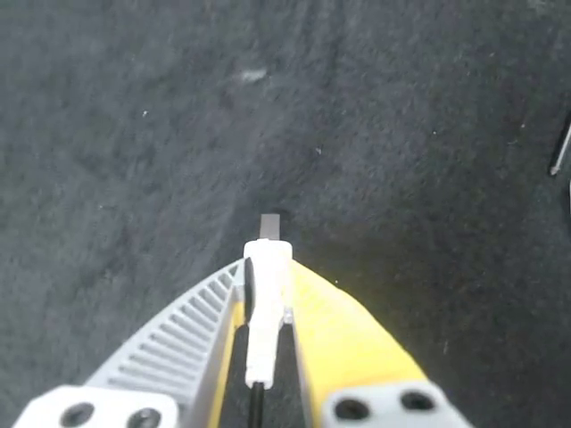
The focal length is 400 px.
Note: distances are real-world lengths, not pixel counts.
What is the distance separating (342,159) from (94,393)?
9.9 centimetres

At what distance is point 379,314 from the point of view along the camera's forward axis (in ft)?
0.468

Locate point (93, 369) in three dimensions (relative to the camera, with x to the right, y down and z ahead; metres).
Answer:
(-0.064, 0.056, 0.143)

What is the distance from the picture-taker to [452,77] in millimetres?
136

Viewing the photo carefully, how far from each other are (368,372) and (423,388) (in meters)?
0.011

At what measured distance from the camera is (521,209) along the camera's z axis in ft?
0.460

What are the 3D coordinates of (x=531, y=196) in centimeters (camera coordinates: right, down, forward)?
(8.8, -0.4, 14.0)

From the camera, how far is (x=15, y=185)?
13.9 cm

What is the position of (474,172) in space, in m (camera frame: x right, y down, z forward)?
(0.068, -0.013, 0.139)

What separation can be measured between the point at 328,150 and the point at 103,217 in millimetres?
80

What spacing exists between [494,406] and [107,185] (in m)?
0.158

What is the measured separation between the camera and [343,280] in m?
0.142

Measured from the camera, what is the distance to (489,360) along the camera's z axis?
14.5 centimetres

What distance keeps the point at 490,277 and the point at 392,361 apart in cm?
7.7

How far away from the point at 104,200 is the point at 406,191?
103 mm

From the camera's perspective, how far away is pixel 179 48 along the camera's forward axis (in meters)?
0.135

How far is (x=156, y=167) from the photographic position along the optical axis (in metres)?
0.138

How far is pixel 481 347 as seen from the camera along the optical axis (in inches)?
5.68
